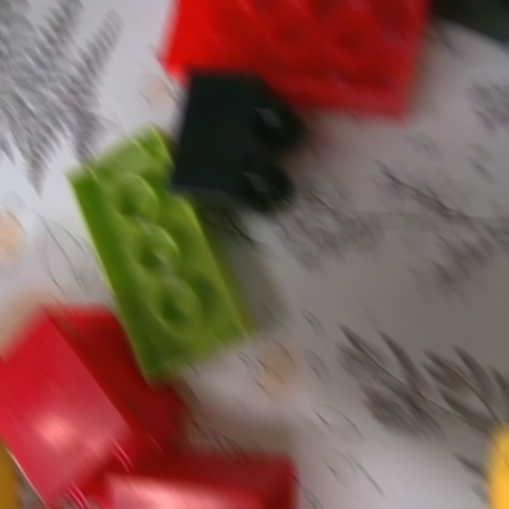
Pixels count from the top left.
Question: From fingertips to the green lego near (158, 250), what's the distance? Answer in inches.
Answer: 3.4 inches

